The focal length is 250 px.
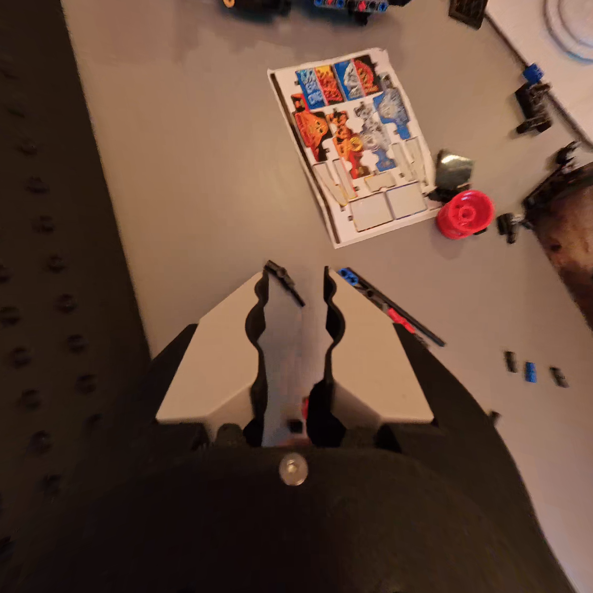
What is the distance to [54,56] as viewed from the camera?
0.148 m

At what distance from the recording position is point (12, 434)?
0.400 ft

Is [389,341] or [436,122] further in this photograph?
[436,122]

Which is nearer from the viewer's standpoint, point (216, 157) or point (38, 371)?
point (38, 371)

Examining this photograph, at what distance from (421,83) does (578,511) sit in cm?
36.8

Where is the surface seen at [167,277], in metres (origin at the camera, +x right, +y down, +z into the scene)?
(-0.084, -0.012, 0.161)

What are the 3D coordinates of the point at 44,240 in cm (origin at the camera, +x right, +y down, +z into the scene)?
(-13.5, -3.0, 13.3)

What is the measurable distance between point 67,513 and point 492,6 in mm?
419

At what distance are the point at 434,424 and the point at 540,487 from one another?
0.763 ft

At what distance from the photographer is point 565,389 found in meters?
0.205

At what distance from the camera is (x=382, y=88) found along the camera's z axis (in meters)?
0.202

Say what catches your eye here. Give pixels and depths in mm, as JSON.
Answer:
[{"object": "long black axle", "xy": [418, 323], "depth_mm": 184}, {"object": "sticker sheet", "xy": [353, 144], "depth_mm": 195}]

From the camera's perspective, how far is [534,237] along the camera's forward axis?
215 millimetres

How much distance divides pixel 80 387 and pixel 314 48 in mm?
282

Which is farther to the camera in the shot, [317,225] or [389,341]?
[317,225]

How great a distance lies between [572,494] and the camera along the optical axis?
0.196 metres

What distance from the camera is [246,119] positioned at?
0.181m

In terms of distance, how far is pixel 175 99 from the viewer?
173 mm
